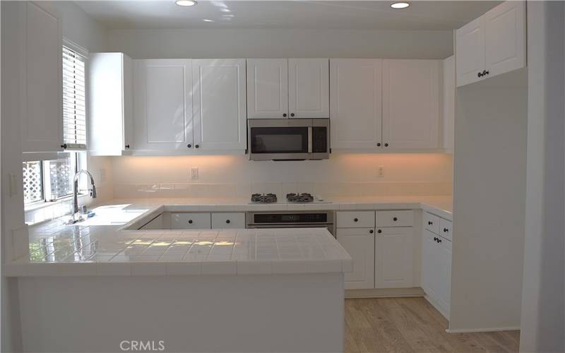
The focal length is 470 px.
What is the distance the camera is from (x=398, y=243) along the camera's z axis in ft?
13.7

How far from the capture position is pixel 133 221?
312 centimetres

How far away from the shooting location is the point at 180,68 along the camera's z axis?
13.9ft

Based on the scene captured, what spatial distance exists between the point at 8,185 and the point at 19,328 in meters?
0.63

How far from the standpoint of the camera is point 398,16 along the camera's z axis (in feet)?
13.7

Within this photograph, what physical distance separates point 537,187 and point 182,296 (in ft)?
6.20

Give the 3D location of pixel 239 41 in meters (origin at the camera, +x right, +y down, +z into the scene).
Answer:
(-0.42, -1.33, 4.59)

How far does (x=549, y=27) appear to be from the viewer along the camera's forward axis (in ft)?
7.95

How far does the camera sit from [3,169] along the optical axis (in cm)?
199

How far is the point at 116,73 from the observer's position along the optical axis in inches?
157

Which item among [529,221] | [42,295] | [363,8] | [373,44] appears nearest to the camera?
[42,295]

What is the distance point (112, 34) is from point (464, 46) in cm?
322

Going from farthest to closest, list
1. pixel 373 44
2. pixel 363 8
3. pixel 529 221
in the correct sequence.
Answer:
pixel 373 44 → pixel 363 8 → pixel 529 221

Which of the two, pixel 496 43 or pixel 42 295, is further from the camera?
pixel 496 43

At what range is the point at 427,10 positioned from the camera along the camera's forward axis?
3996 mm

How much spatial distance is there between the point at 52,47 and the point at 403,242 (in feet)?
10.3

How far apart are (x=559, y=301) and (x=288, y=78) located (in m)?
2.76

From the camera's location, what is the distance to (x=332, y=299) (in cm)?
207

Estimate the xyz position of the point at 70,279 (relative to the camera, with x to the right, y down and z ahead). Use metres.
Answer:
(-0.93, 0.45, 2.05)

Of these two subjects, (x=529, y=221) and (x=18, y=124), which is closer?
(x=18, y=124)

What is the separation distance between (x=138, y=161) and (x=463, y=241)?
3.07 meters

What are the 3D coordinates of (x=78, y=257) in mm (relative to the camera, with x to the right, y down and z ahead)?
(-912, 361, 2088)
